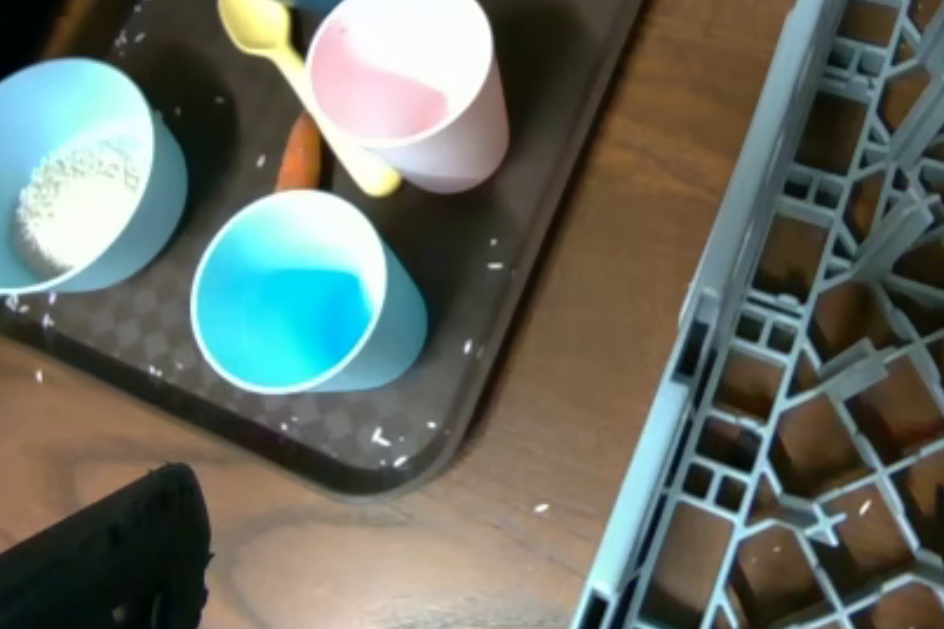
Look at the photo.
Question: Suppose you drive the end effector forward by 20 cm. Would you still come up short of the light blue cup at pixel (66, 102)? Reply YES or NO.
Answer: YES.

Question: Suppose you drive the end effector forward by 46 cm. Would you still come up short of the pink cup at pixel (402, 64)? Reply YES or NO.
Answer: NO.

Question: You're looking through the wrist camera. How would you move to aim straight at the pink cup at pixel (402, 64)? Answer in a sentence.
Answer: You'd go 7.2 cm left and 0.4 cm up.

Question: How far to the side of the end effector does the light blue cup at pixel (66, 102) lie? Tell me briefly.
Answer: 25.6 cm left, roughly.

